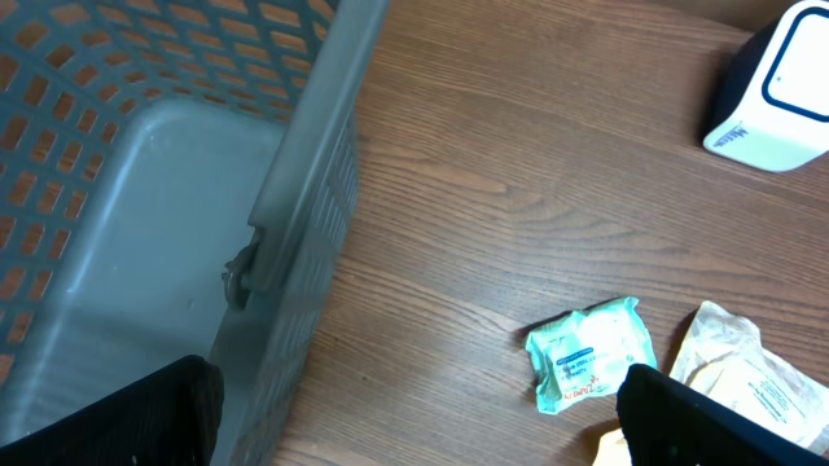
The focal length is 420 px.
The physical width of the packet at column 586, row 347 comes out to 0.105 meters.
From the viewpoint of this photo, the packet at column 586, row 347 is 0.366 meters away.
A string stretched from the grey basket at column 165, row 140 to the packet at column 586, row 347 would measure 0.434 meters.
